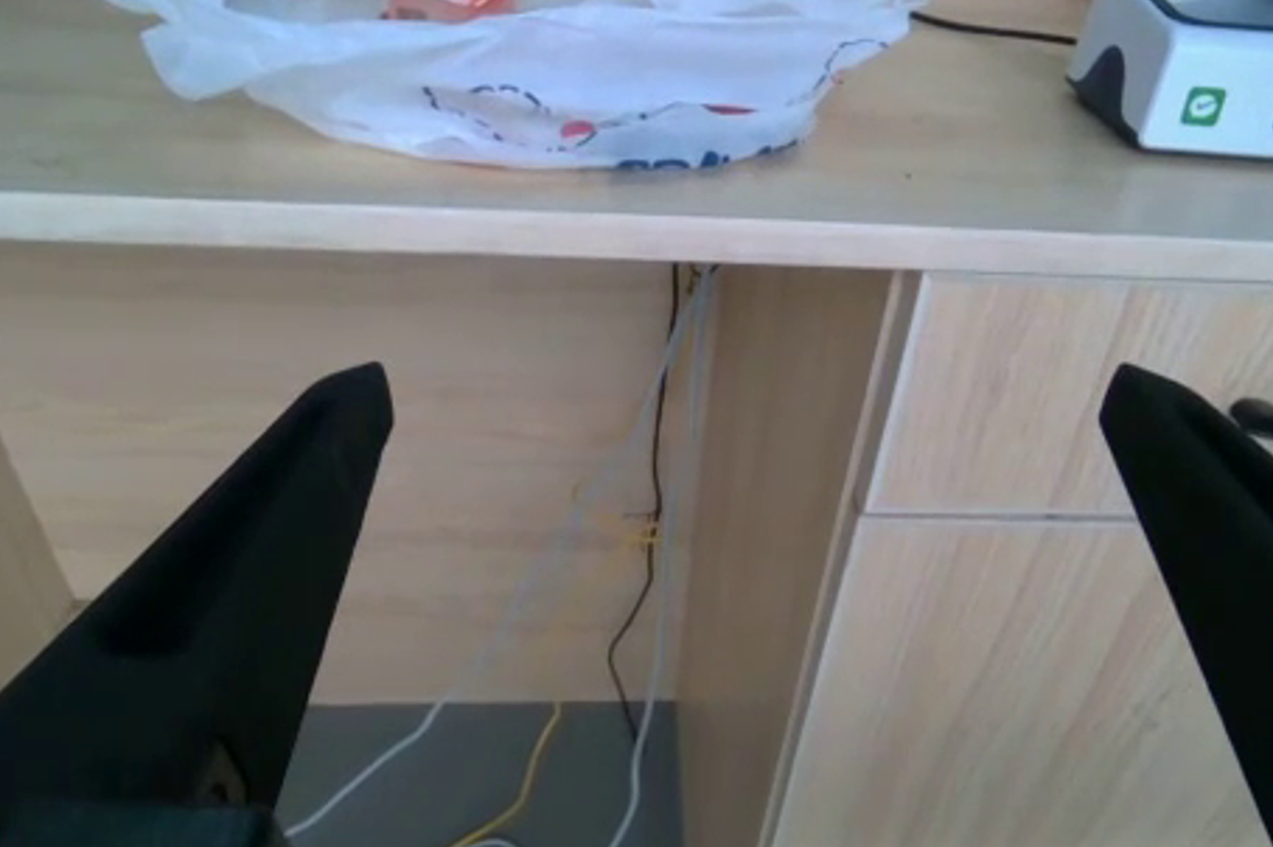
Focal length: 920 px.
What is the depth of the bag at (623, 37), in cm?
37.2
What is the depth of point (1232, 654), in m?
0.100
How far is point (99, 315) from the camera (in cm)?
88.9
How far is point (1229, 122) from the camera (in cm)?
43.7
